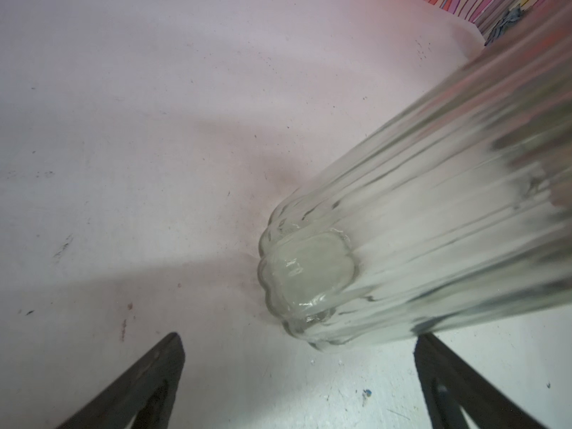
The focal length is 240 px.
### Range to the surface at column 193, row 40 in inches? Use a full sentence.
Looking through the camera, the surface at column 193, row 40 is about 8.9 inches away.

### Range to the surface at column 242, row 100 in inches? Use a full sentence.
Looking through the camera, the surface at column 242, row 100 is about 8.7 inches away.

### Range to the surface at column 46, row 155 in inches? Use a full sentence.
Looking through the camera, the surface at column 46, row 155 is about 6.0 inches away.

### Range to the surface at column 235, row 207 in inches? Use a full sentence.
Looking through the camera, the surface at column 235, row 207 is about 7.1 inches away.

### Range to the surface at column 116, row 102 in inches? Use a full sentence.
Looking through the camera, the surface at column 116, row 102 is about 7.0 inches away.

